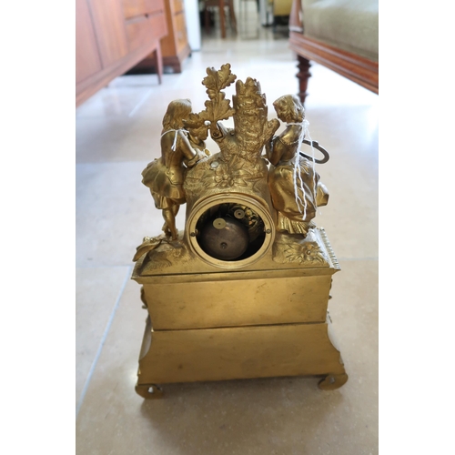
Input: Confirm or deny: the circular bezel is wider than 43 mm.
Output: yes
Input: longest dimension the female figure @ (291, 171)
Output: ~153 mm
Input: I'd like to know the width of the gilt bronze mantel clock.
Output: ~221 mm
Input: What is the longest dimension of the ornate base?
Output: ~245 mm
Input: Give the depth of the gilt bronze mantel clock relative to the camera.
Output: ~681 mm
